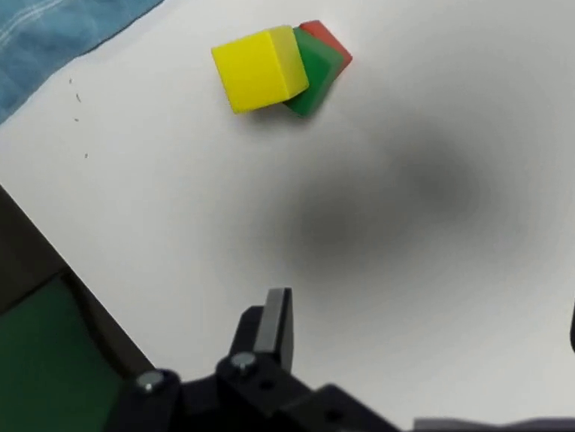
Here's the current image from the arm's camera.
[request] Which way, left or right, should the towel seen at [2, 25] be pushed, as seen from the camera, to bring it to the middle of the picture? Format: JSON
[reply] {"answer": "right"}
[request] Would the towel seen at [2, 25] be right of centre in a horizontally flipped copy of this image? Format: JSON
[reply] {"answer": "yes"}
